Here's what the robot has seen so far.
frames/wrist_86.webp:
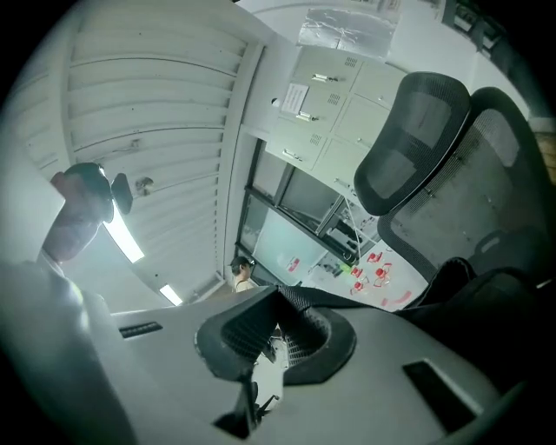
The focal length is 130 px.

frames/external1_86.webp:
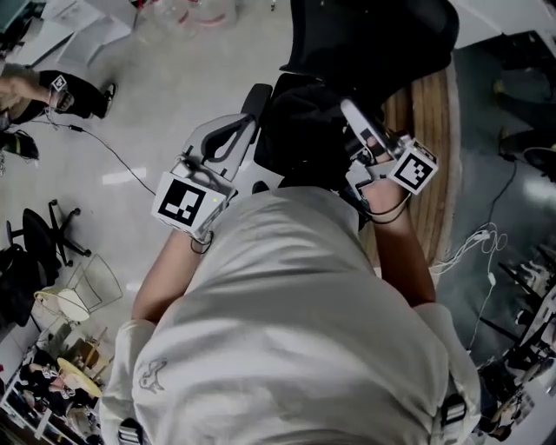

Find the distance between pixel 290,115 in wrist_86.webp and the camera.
2.6 feet.
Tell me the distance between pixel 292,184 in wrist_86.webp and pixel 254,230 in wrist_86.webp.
4.6 feet.
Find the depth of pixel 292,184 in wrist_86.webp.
6.2 feet.
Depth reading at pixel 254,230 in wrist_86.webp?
9.3 feet.
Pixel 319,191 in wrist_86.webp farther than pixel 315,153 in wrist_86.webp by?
2.9 feet.
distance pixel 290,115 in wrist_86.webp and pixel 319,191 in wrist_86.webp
3.6 feet.
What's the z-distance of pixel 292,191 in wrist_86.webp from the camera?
6.3 feet.
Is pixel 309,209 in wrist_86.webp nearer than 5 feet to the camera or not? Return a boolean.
False
